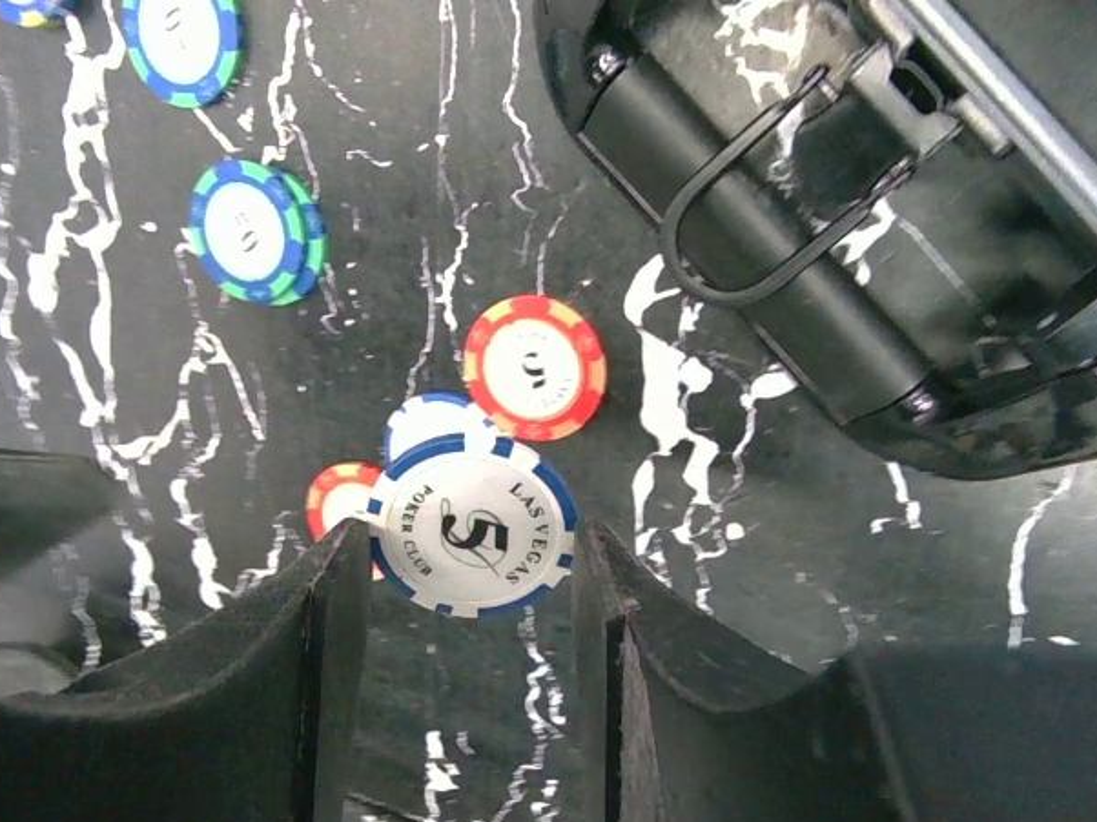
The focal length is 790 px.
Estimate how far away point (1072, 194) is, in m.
0.12
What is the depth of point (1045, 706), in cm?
3.3
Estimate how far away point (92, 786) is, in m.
0.05
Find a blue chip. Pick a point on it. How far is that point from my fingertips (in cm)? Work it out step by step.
Where the fingertips would meet: pixel (471, 539), depth ≈ 14.9 cm
Blue chip: pixel (246, 217), depth ≈ 22.4 cm
Ahead = object depth − fingertip depth = 22.4 − 14.9 = 7.5 cm
Right of the fingertips ≈ -6.8 cm
Down from the fingertips ≈ -8.2 cm
Total distance = √(ahead² + right² + down²) = √(7.5² + (-6.8)² + (-8.2)²) = 13.0 cm
